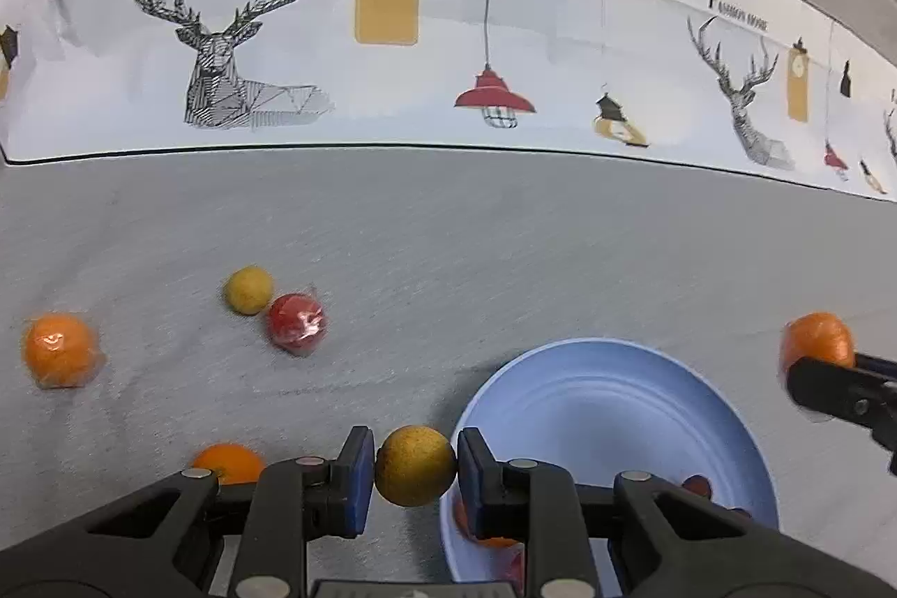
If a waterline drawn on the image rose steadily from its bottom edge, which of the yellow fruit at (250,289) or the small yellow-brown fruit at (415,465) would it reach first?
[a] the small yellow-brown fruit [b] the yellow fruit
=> a
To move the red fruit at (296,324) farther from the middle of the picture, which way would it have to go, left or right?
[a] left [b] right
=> a
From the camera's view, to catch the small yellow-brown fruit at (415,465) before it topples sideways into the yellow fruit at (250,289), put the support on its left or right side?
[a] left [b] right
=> a
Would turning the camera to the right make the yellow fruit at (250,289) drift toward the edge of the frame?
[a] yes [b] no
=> a
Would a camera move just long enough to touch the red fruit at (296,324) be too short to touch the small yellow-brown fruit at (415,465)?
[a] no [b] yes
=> a
